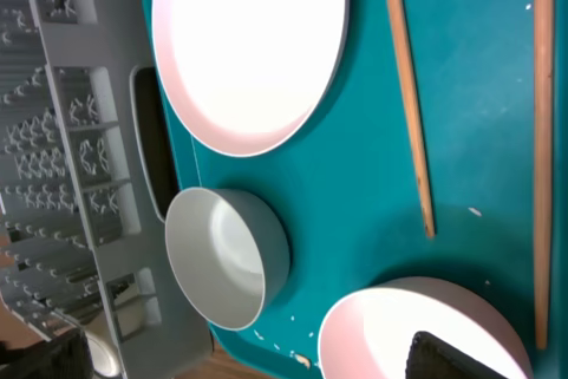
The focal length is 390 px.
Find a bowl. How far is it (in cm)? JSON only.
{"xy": [228, 248], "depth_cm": 35.4}
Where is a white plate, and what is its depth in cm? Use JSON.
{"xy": [248, 51], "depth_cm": 28.5}
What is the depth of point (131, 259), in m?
0.363
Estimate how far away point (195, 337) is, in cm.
42.0
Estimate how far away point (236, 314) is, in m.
0.325
